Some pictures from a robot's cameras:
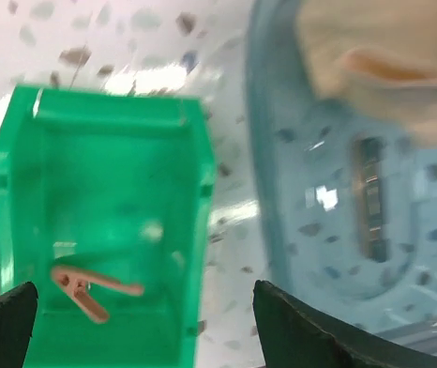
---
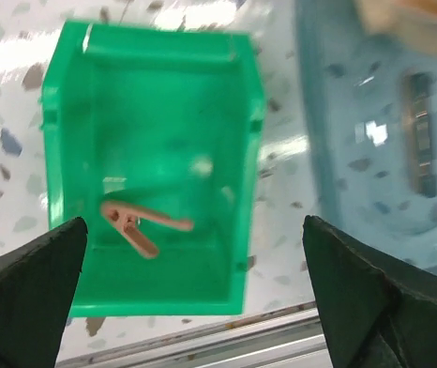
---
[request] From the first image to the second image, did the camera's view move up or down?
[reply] Down
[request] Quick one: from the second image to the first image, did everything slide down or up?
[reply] Down
